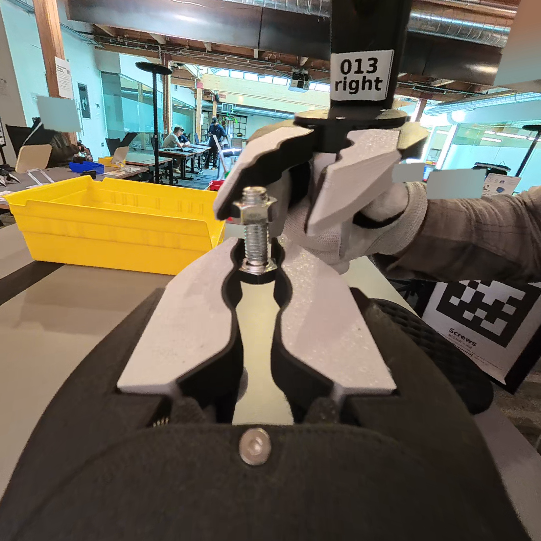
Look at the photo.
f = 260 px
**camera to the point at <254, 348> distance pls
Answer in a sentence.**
From the viewpoint of this photo, the point at <254, 348> is 31.3 centimeters away.

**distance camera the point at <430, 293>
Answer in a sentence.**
The camera sees the point at <430, 293> at a depth of 72.4 centimeters.

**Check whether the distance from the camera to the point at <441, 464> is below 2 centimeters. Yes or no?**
No.

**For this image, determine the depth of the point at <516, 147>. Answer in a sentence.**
From where the picture was taken, the point at <516, 147> is about 499.8 centimeters away.

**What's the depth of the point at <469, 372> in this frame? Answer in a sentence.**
The distance between the camera and the point at <469, 372> comes out to 30.7 centimeters.

